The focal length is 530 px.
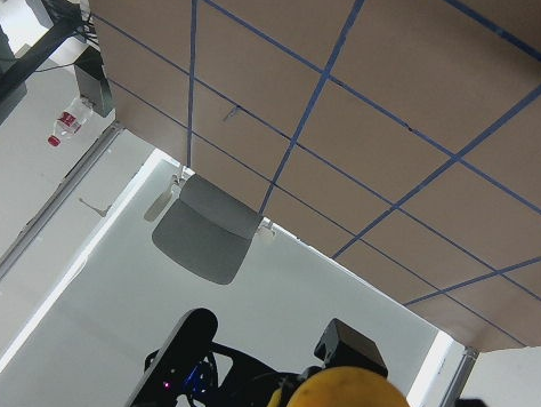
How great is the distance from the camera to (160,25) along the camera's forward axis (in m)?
0.966

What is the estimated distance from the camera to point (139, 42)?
1.058m

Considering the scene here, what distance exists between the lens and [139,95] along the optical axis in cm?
126.5

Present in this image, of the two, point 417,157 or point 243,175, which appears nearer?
point 417,157

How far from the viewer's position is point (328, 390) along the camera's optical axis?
18.0cm

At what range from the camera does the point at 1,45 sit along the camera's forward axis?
1.256 metres

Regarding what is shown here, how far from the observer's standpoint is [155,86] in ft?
3.865

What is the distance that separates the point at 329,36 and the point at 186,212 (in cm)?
184.4

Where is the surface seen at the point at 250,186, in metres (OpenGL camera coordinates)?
(-0.052, 0.042, -1.369)

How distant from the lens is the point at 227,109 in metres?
1.091

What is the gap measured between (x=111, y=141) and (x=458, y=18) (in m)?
1.090

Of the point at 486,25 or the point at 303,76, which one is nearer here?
the point at 486,25

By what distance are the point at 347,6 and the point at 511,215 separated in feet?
1.432

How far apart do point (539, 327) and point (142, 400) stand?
42.13 inches

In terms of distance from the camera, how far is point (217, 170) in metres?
1.401

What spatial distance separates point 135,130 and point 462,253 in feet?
3.021

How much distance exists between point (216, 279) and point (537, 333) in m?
1.497

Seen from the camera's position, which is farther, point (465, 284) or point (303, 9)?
point (465, 284)

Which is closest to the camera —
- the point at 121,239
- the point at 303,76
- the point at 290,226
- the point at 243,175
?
the point at 303,76

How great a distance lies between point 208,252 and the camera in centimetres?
246.0

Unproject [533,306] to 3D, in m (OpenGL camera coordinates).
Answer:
(0.538, -0.212, -1.082)

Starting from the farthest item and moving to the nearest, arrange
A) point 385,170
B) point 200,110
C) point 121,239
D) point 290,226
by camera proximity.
point 121,239 > point 290,226 > point 200,110 > point 385,170

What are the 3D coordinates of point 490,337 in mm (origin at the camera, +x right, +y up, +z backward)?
(558, -341, -1338)
